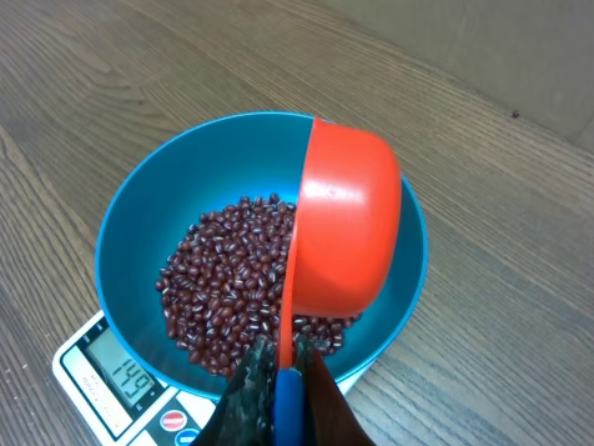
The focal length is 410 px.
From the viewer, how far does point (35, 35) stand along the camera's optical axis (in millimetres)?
471

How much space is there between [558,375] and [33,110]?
50.8 centimetres

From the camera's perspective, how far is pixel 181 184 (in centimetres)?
25.7

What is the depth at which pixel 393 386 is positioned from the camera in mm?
263

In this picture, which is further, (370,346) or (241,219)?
(241,219)

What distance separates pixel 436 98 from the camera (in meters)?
0.409

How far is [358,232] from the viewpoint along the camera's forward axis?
0.373ft

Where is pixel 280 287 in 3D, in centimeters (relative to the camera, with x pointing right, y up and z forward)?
(-1.0, -3.7, 23.2)

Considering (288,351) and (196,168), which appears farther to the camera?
(196,168)

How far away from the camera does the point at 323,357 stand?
229mm

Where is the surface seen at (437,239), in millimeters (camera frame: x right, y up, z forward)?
(112, -13, 322)

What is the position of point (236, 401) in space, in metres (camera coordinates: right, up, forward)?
(-0.010, -0.029, 0.066)

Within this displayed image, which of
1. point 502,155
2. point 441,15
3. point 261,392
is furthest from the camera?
point 441,15

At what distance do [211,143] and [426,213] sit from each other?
0.607 feet

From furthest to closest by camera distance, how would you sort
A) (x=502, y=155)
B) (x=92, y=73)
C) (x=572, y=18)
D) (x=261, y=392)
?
(x=92, y=73) > (x=502, y=155) > (x=572, y=18) > (x=261, y=392)

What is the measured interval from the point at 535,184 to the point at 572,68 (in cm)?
10.0

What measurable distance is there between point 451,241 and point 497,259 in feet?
0.119

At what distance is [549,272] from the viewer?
30.6 cm

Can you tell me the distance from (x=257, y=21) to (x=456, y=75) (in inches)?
9.39

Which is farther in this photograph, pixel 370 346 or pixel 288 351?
pixel 370 346

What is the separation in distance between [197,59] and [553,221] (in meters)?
0.384

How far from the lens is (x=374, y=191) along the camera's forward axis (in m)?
0.116

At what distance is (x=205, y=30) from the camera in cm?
47.4
